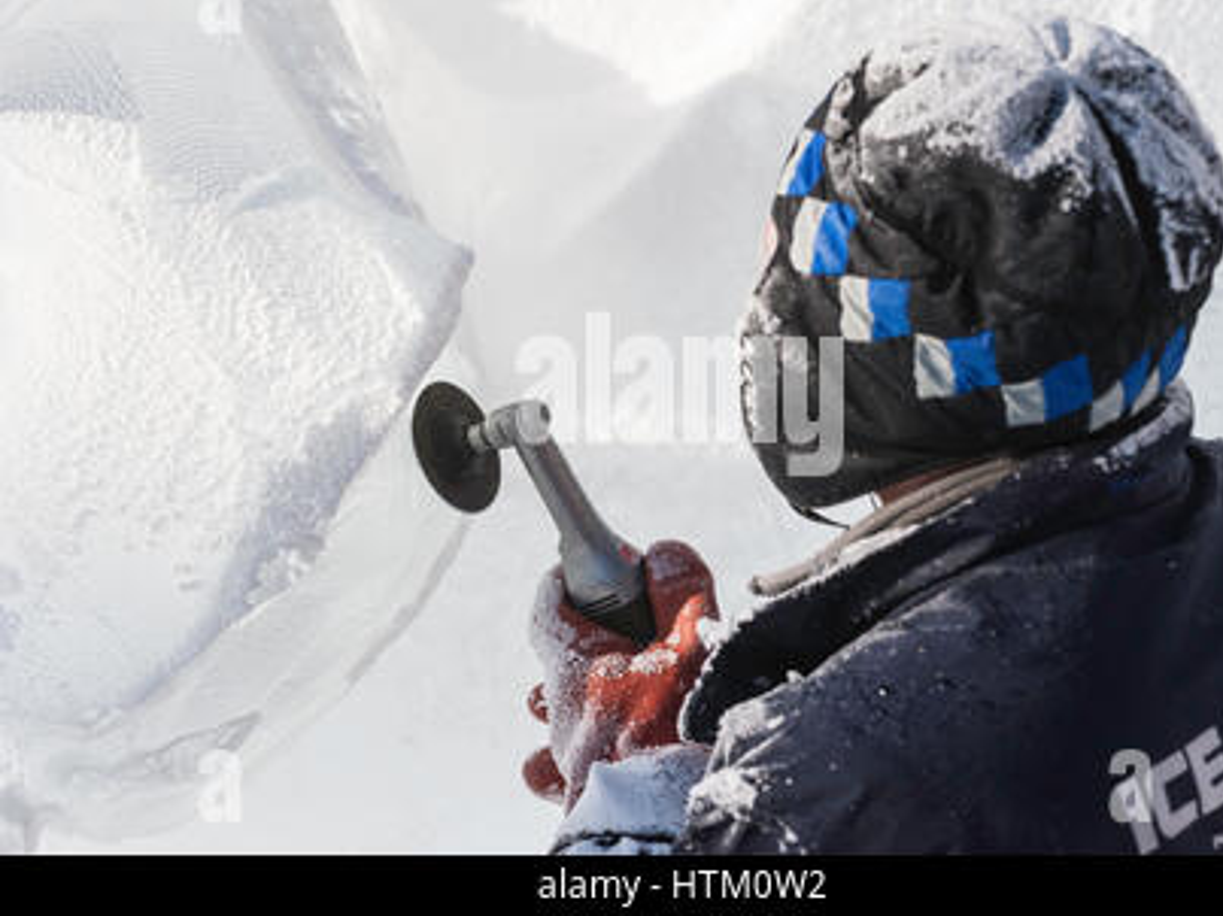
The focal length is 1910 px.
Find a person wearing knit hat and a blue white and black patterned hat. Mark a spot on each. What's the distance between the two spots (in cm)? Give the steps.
Person wearing knit hat: pixel (993, 511), depth ≈ 115.0 cm
Blue white and black patterned hat: pixel (993, 250), depth ≈ 113.1 cm
Difference across the image ≈ 15.5 cm
Depth difference = 115.0 - 113.1 = 1.9 cm
Total distance = √(difference across the image² + depth difference²) = √(15.5² + 1.9²) = 15.6 cm
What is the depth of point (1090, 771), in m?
1.086
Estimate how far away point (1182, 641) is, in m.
1.116
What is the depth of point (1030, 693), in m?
1.089
